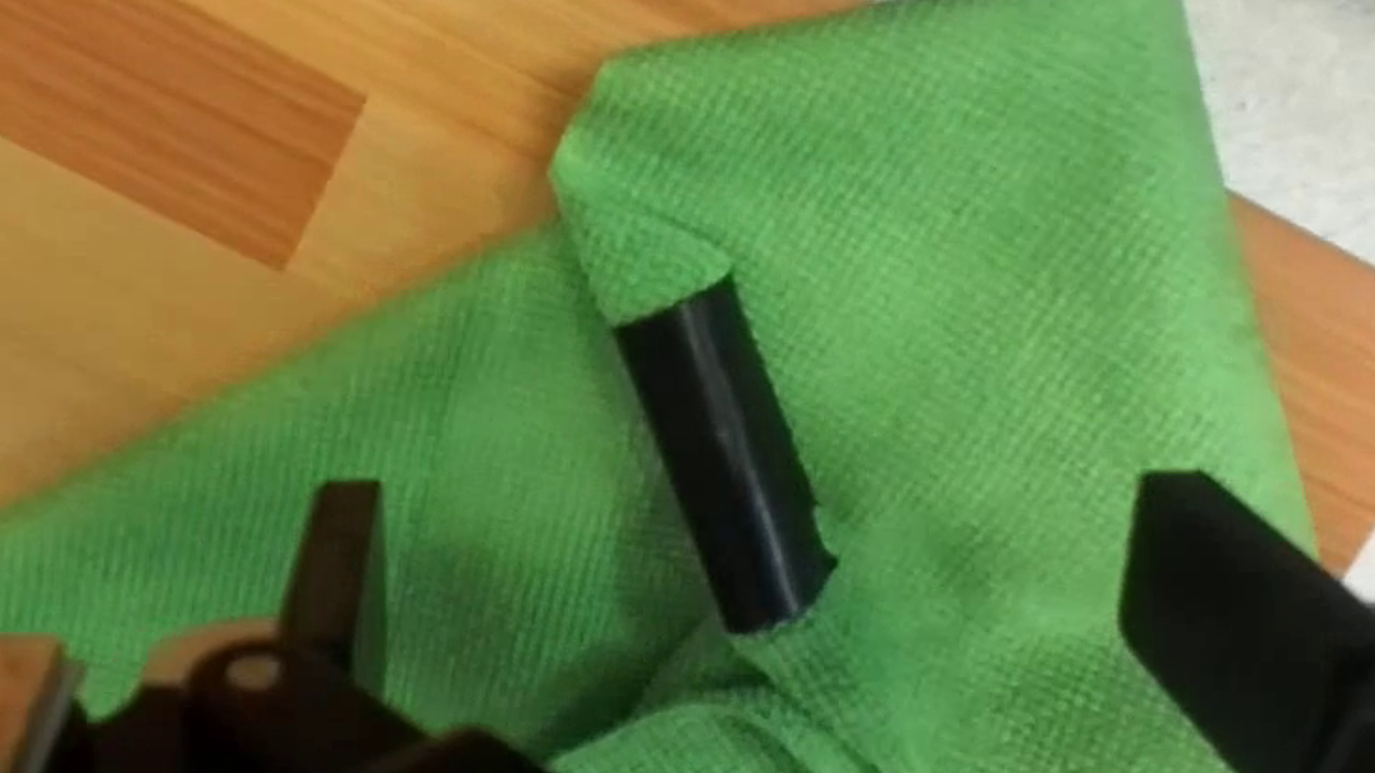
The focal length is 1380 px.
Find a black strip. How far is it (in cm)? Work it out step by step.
Location: (721, 452)
Edge pixels: (672, 305), (791, 619)
Span in the image = sqrt((791 - 672)^2 + (619 - 305)^2) = 336 px
Real span: about 5.1 cm
Depth = focal length * real span / span in the image = 1380 * 5.1 / 336 = 20.9 cm
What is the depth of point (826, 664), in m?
0.214
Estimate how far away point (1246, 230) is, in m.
0.215
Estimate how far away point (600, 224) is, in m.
0.202
